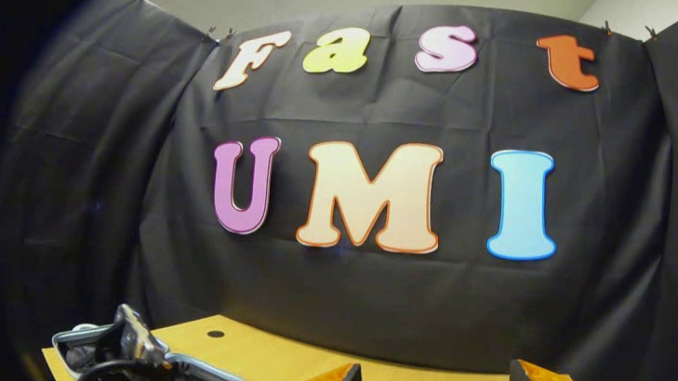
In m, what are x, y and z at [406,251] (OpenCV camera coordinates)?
(0.160, 0.165, 0.683)

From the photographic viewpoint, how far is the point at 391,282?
67.9cm

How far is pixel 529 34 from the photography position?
73.8 cm

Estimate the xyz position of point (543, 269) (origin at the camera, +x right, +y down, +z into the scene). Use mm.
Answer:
(463, 202, 541)

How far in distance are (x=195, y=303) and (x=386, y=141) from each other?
2.952ft

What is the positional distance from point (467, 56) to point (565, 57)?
1.086 ft

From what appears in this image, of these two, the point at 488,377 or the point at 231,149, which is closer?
the point at 488,377

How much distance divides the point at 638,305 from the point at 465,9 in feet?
4.181

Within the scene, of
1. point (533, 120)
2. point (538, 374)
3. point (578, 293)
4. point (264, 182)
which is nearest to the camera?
point (538, 374)

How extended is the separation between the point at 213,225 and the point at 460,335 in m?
0.811

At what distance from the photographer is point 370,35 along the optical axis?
951 millimetres

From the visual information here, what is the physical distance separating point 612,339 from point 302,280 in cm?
87.4

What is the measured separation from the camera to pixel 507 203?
62.5 centimetres

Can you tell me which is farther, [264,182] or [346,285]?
[264,182]

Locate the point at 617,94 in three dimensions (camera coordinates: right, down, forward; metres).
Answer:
(0.781, -0.394, 0.565)

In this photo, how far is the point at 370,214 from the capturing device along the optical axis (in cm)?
73.5

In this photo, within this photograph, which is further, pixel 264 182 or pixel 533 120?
pixel 264 182

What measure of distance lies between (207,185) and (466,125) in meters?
0.836

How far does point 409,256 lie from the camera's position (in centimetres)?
67.8

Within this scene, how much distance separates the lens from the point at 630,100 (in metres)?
0.540

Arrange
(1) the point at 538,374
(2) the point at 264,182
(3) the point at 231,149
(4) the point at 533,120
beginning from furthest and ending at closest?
(3) the point at 231,149
(2) the point at 264,182
(4) the point at 533,120
(1) the point at 538,374

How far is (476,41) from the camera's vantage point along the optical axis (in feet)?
2.626

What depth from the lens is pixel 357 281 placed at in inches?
28.01
